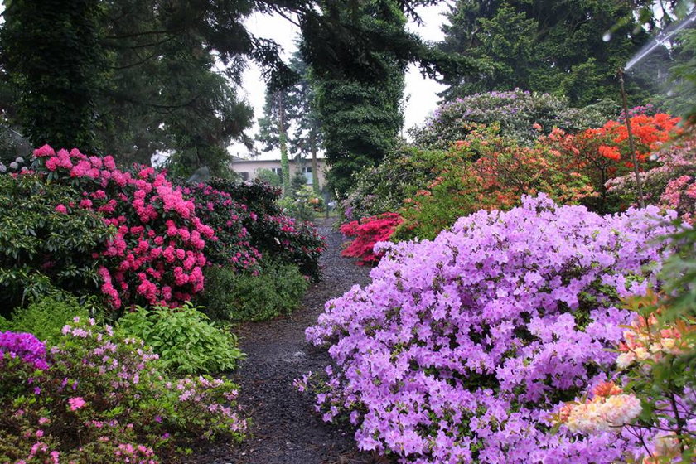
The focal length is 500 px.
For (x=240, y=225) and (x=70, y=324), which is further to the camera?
(x=240, y=225)

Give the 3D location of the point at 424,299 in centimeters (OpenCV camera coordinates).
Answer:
(43, 38, 281)

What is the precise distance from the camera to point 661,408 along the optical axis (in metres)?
1.25

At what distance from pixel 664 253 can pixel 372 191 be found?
9.90 m

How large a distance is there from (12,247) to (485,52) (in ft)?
74.0

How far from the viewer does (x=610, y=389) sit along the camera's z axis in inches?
50.8

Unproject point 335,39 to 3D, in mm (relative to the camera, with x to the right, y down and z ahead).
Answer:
(-175, -2808, 7293)

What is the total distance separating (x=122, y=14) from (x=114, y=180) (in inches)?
205

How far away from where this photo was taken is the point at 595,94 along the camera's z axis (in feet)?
68.3

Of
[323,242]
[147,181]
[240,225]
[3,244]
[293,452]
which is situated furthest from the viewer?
[323,242]

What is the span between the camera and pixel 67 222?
418 cm

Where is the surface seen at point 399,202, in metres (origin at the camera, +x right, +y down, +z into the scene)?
(1.10, -0.63, 10.63)

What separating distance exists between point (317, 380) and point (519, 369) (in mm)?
1647

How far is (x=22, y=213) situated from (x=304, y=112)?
36.4m

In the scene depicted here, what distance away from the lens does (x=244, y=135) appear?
11.3 m

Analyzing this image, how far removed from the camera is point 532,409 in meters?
2.43

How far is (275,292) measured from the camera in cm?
610

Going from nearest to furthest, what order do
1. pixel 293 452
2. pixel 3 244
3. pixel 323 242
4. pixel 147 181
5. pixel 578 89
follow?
pixel 293 452, pixel 3 244, pixel 147 181, pixel 323 242, pixel 578 89

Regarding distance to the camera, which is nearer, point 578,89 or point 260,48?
point 260,48

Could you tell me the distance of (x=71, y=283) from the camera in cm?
413

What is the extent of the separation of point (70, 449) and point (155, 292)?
244cm

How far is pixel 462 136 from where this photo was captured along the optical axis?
12109mm

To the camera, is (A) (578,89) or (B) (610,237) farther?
(A) (578,89)
